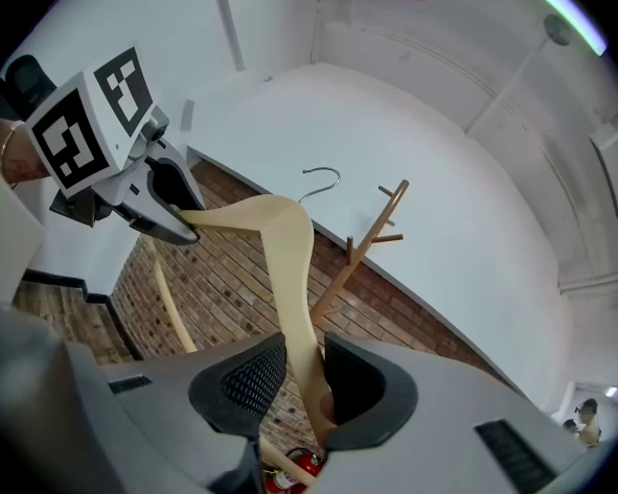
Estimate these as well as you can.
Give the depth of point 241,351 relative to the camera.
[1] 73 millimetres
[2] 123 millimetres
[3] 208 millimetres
1
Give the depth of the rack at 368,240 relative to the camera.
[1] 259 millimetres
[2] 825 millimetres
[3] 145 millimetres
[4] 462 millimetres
4
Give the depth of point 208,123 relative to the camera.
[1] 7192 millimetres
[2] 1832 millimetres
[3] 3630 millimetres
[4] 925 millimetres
4
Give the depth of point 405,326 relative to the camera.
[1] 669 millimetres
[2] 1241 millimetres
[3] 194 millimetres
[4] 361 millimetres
1
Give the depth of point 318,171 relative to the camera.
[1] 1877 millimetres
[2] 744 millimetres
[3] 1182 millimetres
2
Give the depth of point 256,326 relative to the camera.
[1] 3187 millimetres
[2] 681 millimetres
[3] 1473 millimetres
2
